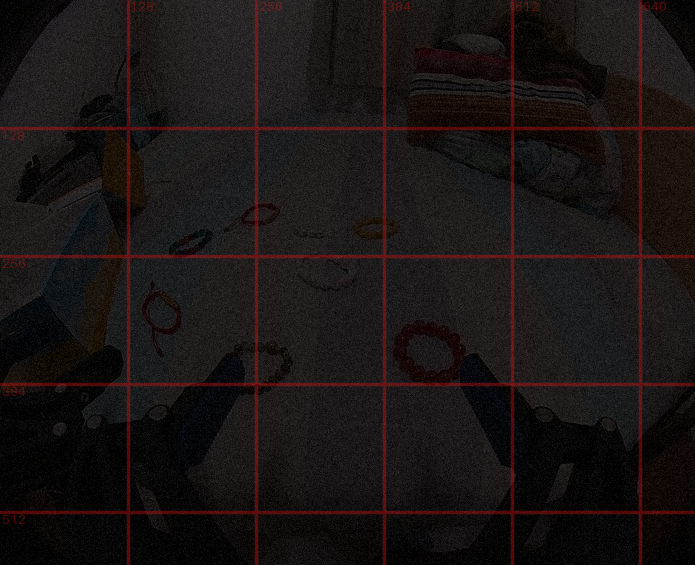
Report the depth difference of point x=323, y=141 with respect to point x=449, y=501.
About 63.8 cm further away.
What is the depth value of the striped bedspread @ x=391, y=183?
I'd estimate 55.6 cm.
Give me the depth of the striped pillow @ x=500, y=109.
Depth: 57.8 cm.
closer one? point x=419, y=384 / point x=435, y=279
Point x=419, y=384 is nearer.
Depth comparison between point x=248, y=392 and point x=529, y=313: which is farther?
Point x=529, y=313 is the more distant one.
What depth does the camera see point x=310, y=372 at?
Roughly 22.6 cm.
